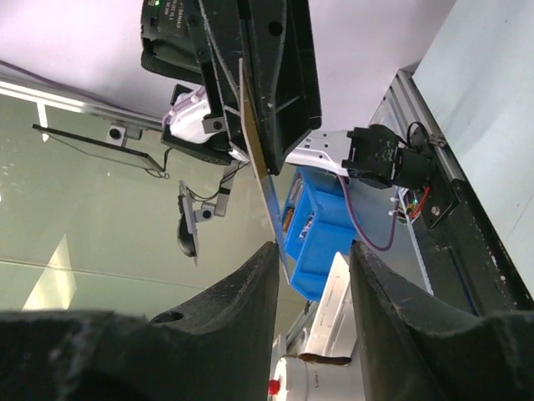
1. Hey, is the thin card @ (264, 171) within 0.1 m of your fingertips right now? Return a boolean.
True
